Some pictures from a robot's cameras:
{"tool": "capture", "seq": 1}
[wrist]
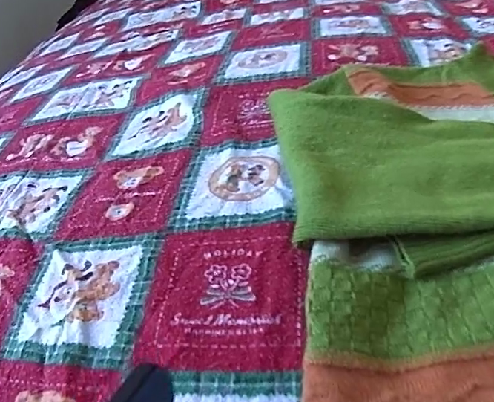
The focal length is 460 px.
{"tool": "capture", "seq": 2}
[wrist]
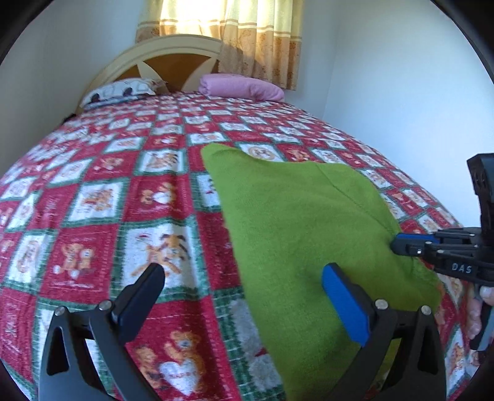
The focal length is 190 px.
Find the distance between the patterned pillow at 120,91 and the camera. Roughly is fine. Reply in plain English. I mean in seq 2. Seen from the camera, the patterned pillow at 120,91 lies at a depth of 88 cm.
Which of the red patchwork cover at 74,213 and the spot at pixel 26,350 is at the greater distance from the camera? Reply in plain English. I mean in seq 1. Out of the red patchwork cover at 74,213 and the spot at pixel 26,350, the one further from the camera is the red patchwork cover at 74,213.
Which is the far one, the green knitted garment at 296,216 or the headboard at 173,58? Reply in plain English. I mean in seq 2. Between the green knitted garment at 296,216 and the headboard at 173,58, the greater distance from the camera belongs to the headboard.
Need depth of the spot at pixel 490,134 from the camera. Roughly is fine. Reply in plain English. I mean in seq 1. In camera coordinates, the spot at pixel 490,134 has a depth of 27 cm.
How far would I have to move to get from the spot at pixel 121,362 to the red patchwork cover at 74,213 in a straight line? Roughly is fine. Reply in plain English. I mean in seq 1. The spot at pixel 121,362 and the red patchwork cover at 74,213 are 15 cm apart.
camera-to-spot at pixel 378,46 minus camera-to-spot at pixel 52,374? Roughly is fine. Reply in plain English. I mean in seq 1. Subtracting the depth of the spot at pixel 52,374 from that of the spot at pixel 378,46 gives 23 cm.
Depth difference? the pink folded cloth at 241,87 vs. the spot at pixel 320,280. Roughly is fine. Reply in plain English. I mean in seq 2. From the viewpoint, the pink folded cloth at 241,87 is farther than the spot at pixel 320,280 by approximately 89 cm.
